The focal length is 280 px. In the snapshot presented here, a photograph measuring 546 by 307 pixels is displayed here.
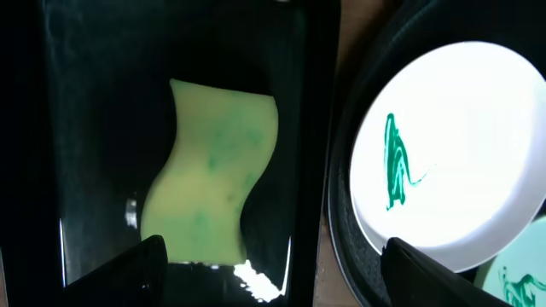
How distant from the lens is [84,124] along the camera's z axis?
0.186 m

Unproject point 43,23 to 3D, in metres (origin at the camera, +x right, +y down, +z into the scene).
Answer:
(-0.145, -0.082, 0.172)

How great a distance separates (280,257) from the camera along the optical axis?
0.229 metres

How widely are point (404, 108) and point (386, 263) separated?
0.158 m

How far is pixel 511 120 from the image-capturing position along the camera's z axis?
0.771ft

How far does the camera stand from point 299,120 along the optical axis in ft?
0.690

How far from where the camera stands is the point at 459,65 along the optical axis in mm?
213

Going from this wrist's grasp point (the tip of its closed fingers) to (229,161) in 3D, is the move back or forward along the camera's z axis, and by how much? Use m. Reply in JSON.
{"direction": "forward", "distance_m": 0.082}

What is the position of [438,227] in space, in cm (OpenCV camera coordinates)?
(14.7, 6.6, 24.7)

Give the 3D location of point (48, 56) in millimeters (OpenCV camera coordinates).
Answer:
(-146, -63, 176)

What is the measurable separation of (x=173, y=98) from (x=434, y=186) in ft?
0.725

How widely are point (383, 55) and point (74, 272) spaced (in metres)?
0.281

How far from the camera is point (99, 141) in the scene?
0.622 feet

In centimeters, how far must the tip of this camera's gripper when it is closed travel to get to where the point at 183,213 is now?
10.0

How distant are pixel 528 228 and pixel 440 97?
158mm

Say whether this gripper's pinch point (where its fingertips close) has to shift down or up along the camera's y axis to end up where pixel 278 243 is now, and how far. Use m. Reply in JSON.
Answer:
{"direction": "down", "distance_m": 0.039}

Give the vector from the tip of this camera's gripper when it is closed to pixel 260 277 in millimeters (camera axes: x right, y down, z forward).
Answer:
(-11, 69, 134)

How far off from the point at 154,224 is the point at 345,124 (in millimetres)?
147

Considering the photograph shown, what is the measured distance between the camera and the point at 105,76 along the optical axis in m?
0.184

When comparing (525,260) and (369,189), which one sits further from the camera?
(525,260)

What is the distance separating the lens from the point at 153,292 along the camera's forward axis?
86mm

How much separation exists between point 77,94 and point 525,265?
0.405 m

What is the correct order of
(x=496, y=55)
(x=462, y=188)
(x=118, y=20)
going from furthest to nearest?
(x=462, y=188) → (x=496, y=55) → (x=118, y=20)

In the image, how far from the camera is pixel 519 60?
212 mm

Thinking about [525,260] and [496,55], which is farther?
[525,260]

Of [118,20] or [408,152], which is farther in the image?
[408,152]

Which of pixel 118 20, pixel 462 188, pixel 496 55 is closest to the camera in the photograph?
pixel 118 20
